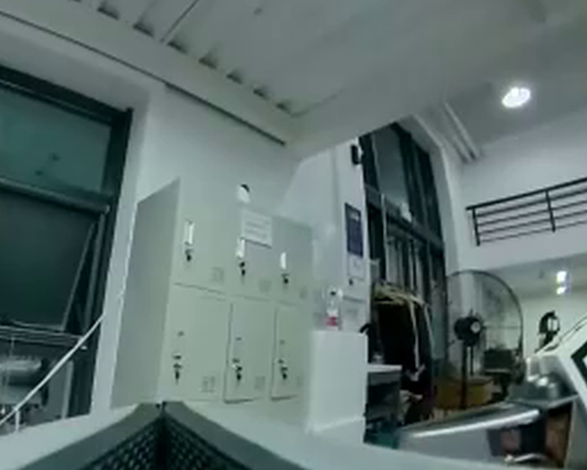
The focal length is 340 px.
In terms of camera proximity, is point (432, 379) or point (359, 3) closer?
point (359, 3)

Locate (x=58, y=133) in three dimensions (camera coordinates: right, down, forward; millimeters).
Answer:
(-1395, -652, 1725)

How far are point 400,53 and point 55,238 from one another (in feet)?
7.941

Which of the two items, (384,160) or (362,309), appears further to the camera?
(384,160)

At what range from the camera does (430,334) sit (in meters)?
3.631

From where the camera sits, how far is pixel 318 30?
6.460 ft

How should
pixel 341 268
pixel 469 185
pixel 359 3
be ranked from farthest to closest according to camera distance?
pixel 469 185, pixel 341 268, pixel 359 3

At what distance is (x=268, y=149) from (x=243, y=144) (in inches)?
10.26

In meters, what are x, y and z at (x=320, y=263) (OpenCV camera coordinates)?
(0.221, 0.226, 2.859)

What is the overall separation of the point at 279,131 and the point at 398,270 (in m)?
2.940

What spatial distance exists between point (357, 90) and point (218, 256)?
66.80 inches

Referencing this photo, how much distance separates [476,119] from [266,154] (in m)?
5.756

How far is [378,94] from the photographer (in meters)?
2.371

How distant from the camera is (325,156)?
324.9cm

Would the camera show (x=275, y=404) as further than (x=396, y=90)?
No

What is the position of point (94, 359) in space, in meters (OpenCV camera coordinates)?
(-0.993, 0.675, 1.530)

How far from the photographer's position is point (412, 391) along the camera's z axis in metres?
3.711

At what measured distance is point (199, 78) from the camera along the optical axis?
6.846 ft

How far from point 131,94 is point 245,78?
835 mm

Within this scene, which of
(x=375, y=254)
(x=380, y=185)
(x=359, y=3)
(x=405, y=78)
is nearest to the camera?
(x=359, y=3)

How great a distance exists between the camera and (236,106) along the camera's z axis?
2.316 m

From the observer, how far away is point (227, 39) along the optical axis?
1958 millimetres

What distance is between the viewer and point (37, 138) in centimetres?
161.9
